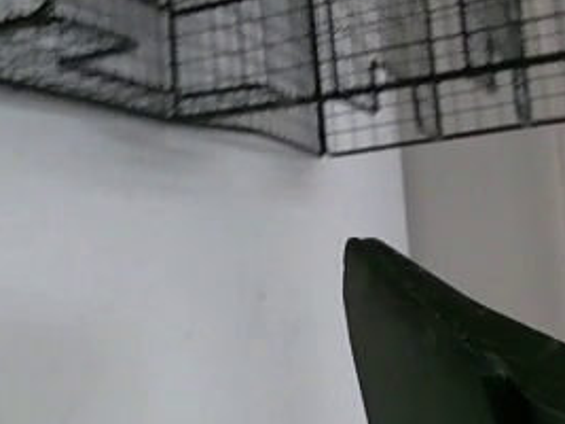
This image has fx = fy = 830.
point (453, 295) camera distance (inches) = 4
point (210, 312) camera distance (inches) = 17
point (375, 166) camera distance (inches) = 30
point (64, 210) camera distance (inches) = 13
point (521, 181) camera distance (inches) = 31
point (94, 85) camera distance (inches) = 14
